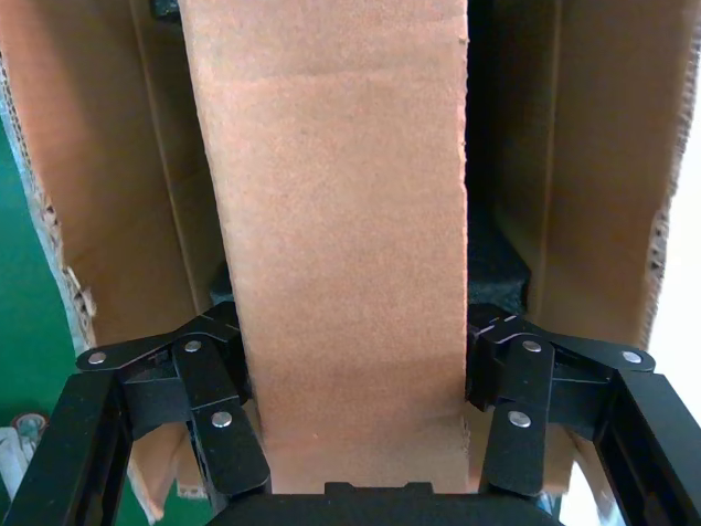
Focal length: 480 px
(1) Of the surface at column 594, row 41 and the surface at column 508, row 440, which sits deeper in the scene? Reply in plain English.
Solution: I'd go with the surface at column 594, row 41.
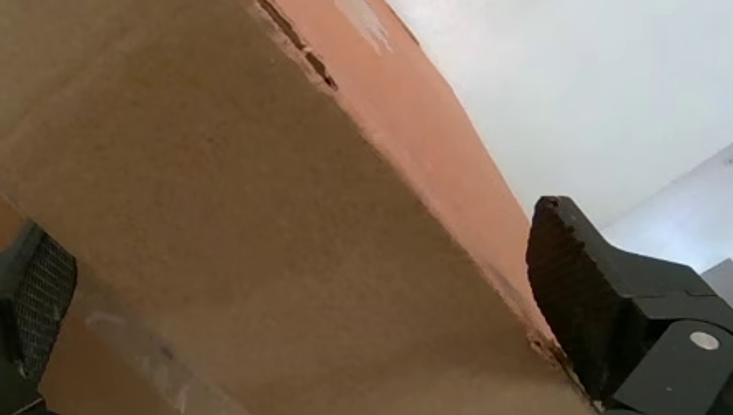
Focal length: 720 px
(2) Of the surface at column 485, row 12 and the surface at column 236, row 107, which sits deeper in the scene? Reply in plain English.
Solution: I'd go with the surface at column 485, row 12.
